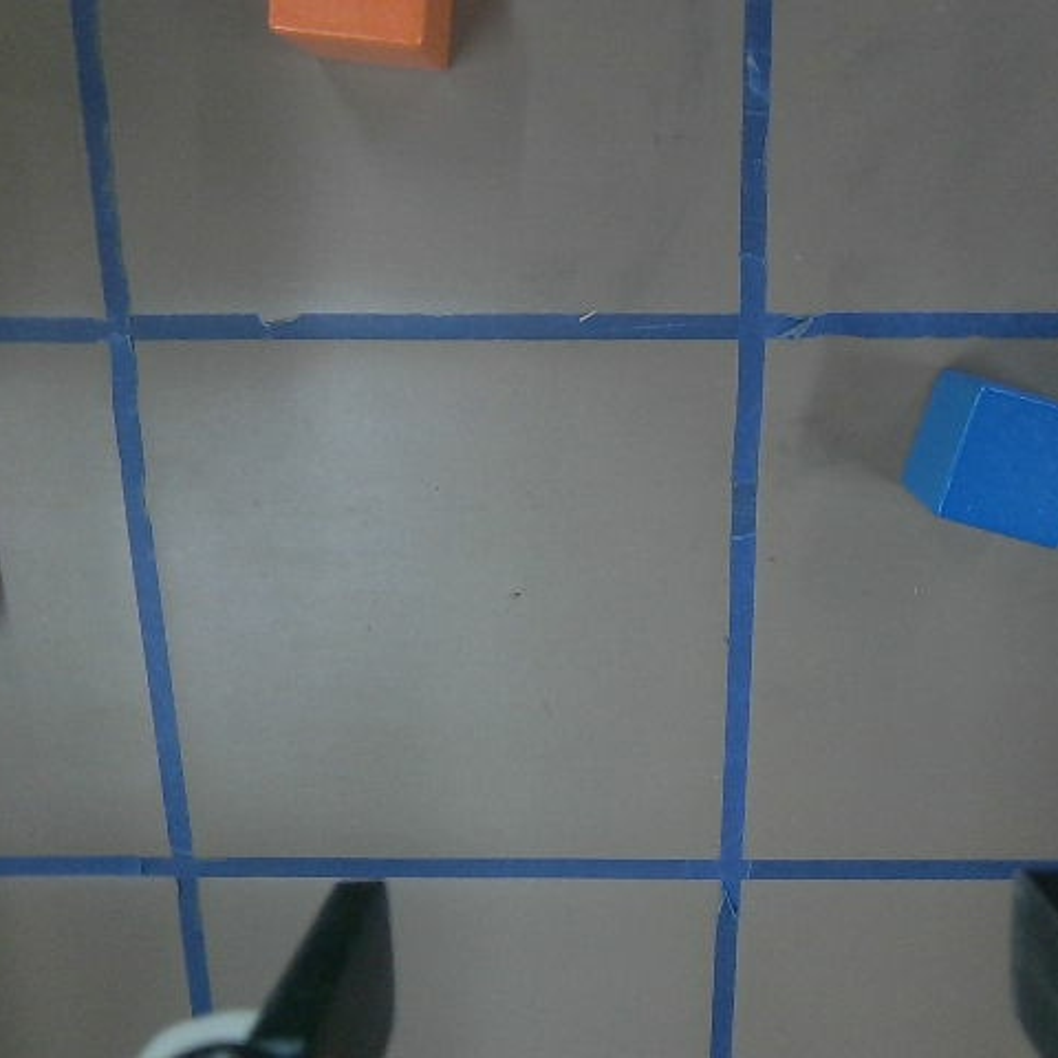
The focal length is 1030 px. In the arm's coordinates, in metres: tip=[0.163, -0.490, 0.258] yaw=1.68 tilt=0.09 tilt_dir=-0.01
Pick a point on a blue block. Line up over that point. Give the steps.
Blue block: pixel (1003, 457)
Going straight down, the gripper lands at: (655, 543)
Offset right in the picture ~ 0.120 m
Offset up in the picture ~ 0.039 m
Picture right, in the arm's axes = (cos(yaw), sin(yaw)) = (cos(1.68), sin(1.68)) = (-0.109, 0.994)
Picture up, in the arm's axes = (-sin(yaw), cos(yaw)) = (-0.994, -0.109)
Move = offset right * picture right + offset up * picture up = 0.120 * (-0.109, 0.994) + 0.039 * (-0.994, -0.109) = (-0.052, 0.115) m
Target = tip + move = (0.163, -0.490) + (-0.052, 0.115) = (0.111, -0.375) m
Distance to move = sqrt((-0.052)**2 + 0.115**2) = 0.126 m
Lined up before moving (within 0.02 m)? 0.126 >= 0.02, so no
